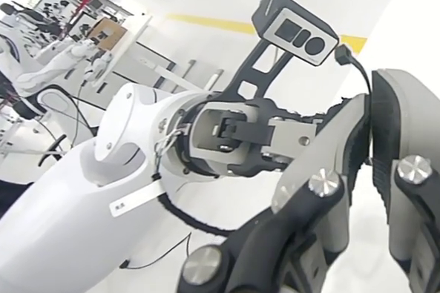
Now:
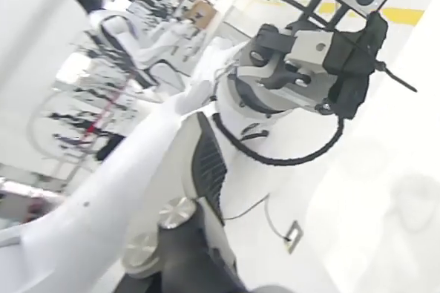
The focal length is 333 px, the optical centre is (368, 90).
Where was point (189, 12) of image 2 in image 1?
[91, 31]
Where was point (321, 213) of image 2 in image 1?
hidden
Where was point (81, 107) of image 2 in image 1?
out of view
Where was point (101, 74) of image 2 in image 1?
out of view
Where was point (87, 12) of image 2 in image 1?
out of view
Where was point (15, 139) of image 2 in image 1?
out of view
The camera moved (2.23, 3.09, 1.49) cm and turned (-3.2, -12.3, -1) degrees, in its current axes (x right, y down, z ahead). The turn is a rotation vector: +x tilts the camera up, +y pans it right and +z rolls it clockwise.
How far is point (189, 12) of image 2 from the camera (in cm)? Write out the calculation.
Match in image 1: (91, 31)
Lens distortion: small
Without the rotation = (91, 31) rotated by (3.2, 12.3, 1) degrees = (194, 17)
Shift in x = 194 - 189 = 5 px, too small to triangulate
Depth ≈ 261.5 cm
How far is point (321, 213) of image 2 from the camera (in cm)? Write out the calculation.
Match in image 1: hidden, so can't triangulate
Depth ≈ 53.2 cm
